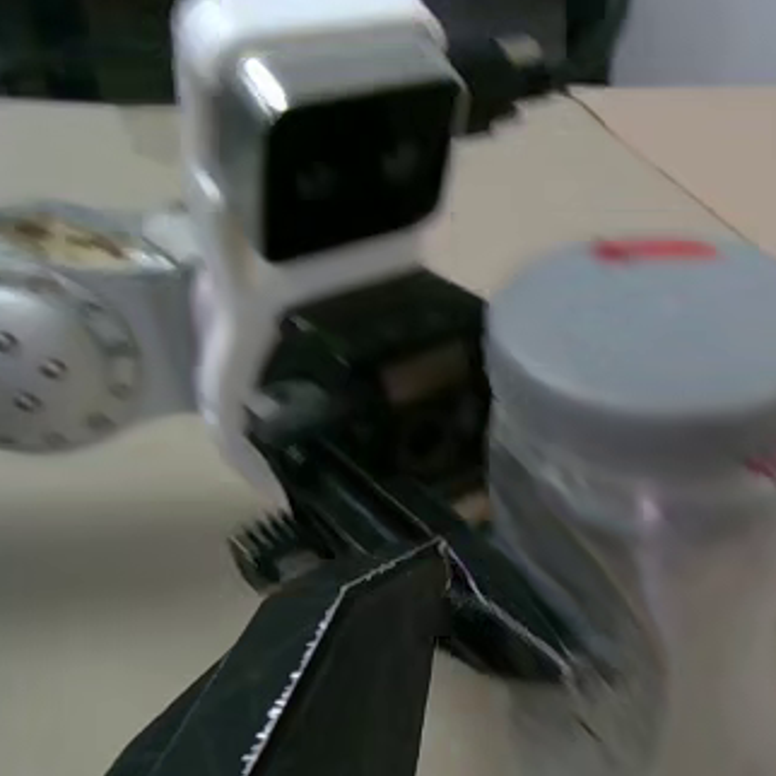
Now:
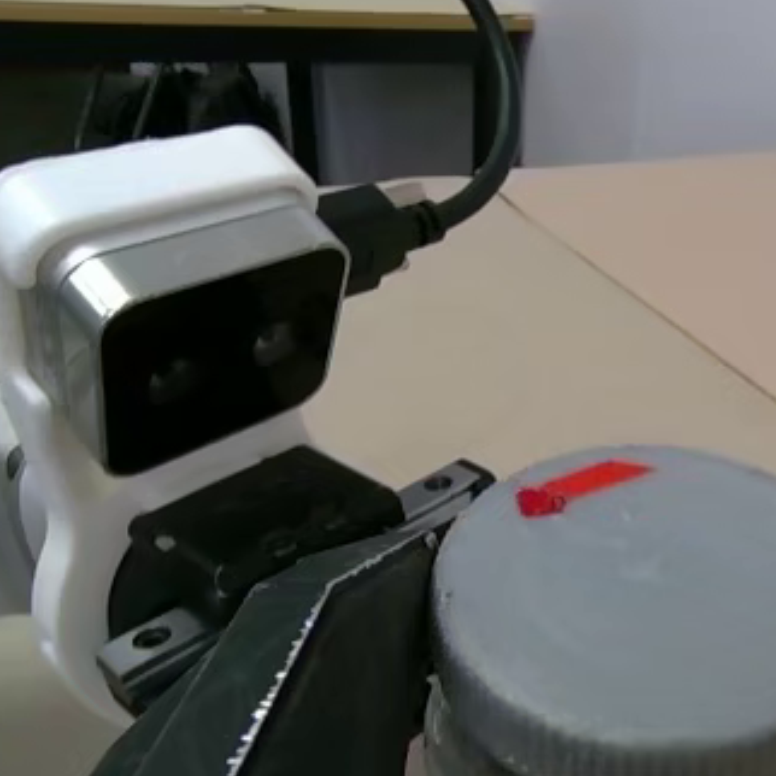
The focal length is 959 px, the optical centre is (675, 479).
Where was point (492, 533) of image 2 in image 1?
[577, 300]
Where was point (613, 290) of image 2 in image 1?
[693, 206]
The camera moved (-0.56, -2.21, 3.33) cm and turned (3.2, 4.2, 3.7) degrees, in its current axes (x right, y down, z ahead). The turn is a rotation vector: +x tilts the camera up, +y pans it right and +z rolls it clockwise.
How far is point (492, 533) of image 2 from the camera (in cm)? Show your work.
In image 1: (577, 300)
Lens distortion: small
Corrected for the turn = (577, 300) rotated by (-3.2, -4.2, -3.7) degrees = (497, 362)
Shift in y = 362 − 533 = -171 px
Pixels from centre = 362 − 479 = -117 px
Depth = (focal length × move down − pixels from centre × move ahead) / shift = (959 × (-2.21) − (-117) × 3.33) / (-171) = (-2119.39 − (-389.61)) / (-171) = -1729.78 / (-171) = 10.1 cm
